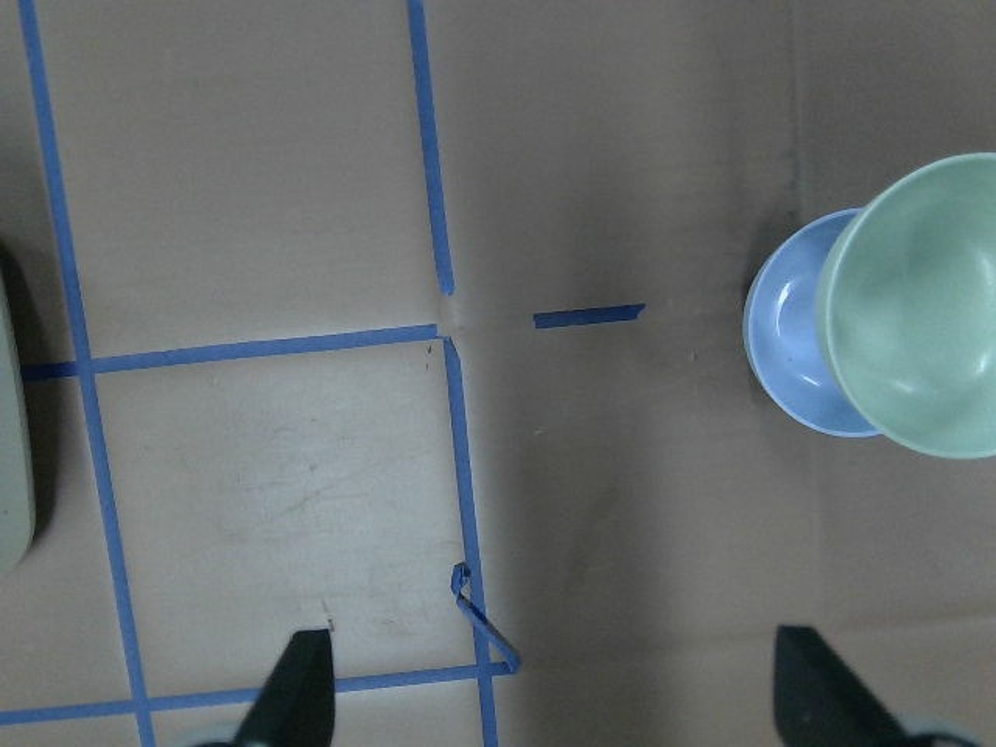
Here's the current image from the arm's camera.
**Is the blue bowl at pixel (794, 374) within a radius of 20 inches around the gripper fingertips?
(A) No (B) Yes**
(B) Yes

